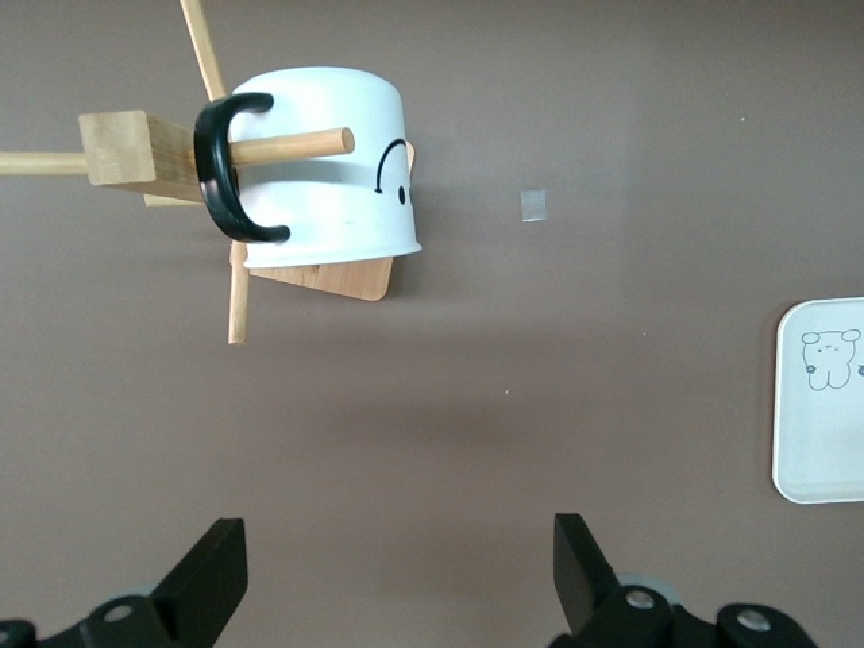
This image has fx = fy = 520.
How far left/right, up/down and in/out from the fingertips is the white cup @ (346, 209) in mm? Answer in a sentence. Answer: Move the gripper 32 mm to the left, 111 mm up and 88 mm forward.
